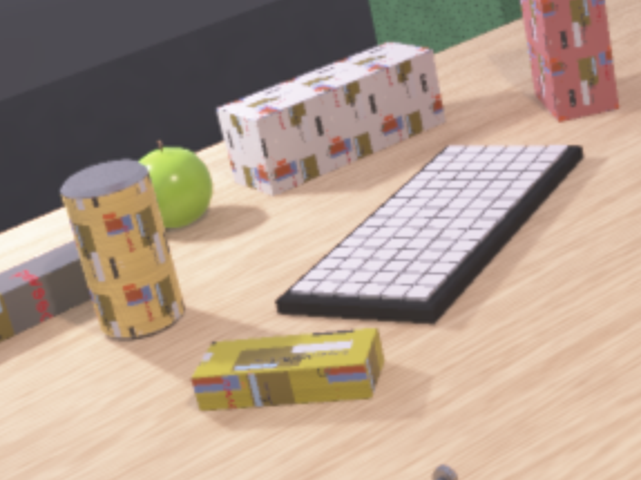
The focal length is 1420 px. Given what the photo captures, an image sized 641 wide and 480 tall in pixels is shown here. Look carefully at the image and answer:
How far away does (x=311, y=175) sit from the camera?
1298mm

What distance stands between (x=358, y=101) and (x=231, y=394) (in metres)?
0.461

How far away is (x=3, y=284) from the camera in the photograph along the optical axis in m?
1.113

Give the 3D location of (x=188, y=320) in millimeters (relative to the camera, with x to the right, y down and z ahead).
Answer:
(-100, 61, 1069)

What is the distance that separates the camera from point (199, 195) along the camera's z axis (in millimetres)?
1230

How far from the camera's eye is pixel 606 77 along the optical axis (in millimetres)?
1292

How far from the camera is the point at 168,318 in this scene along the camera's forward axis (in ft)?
3.465

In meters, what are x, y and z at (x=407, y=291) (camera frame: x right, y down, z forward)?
(0.061, 0.036, 0.999)

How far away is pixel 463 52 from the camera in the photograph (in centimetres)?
158.4

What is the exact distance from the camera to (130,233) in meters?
1.023

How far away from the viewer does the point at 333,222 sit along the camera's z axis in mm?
1192

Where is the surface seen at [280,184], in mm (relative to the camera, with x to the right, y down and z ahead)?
(-37, -51, 1281)

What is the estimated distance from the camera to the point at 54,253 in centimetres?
115.4
